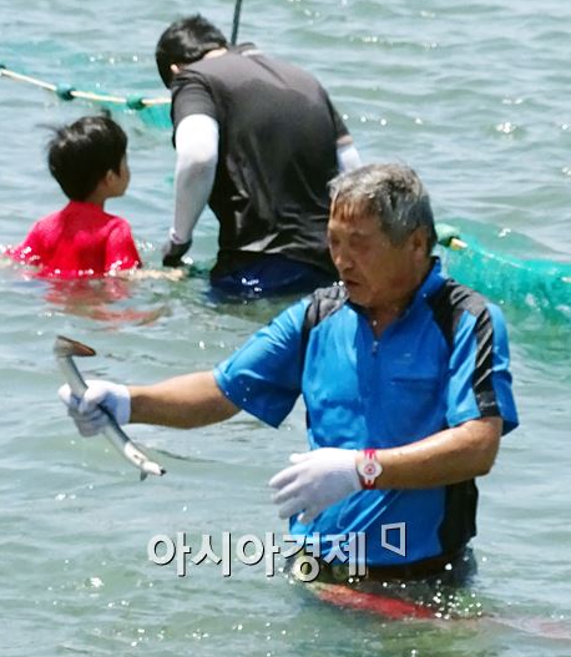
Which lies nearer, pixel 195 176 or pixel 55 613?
pixel 55 613

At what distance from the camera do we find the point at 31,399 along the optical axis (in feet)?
43.0

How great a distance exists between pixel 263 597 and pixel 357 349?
139 cm

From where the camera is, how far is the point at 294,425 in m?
12.7

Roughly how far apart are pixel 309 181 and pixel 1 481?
121 inches

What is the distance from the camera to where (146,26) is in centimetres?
2537

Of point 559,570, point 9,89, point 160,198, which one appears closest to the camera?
point 559,570

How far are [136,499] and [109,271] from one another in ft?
11.4

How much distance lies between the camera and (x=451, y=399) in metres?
8.41

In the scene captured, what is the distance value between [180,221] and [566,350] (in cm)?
169

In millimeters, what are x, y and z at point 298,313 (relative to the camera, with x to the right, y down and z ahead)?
(34, -39, 8887)

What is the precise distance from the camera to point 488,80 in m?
22.2

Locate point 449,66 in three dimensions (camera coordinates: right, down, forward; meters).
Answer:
(1.09, -1.74, 22.85)

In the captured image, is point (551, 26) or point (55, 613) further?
point (551, 26)

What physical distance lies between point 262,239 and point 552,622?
4.84 meters

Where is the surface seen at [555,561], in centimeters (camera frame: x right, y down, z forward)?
(85, 73, 1083)

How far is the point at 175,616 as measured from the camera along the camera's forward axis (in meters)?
9.73

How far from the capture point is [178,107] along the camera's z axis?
14.0 metres

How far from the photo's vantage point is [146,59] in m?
24.0

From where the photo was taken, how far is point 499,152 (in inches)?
777

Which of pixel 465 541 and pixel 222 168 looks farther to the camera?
pixel 222 168

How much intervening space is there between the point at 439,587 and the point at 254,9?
17060mm

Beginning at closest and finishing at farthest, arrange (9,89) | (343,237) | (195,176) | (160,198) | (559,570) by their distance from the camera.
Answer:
(343,237)
(559,570)
(195,176)
(160,198)
(9,89)
